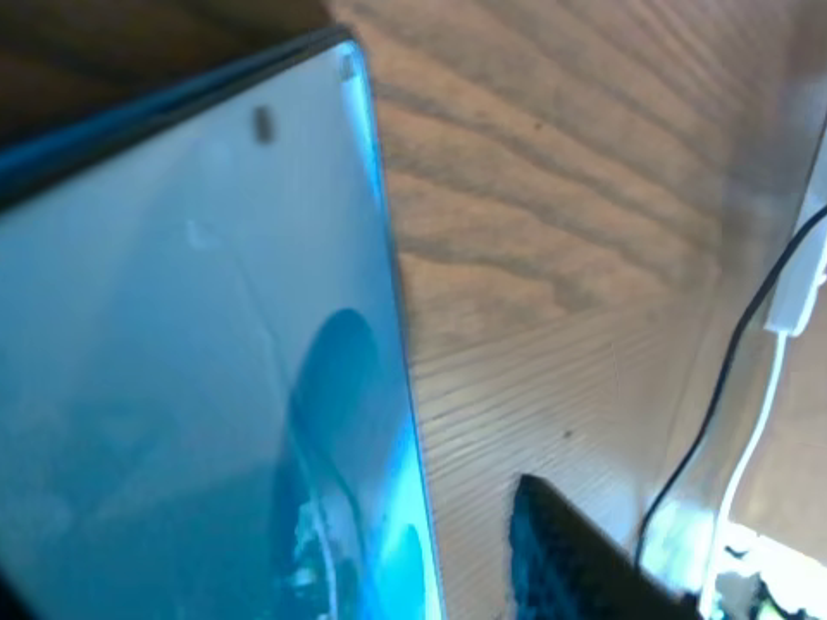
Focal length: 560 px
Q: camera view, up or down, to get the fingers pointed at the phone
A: up
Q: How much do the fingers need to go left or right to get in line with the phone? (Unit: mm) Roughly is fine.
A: 30 millimeters left
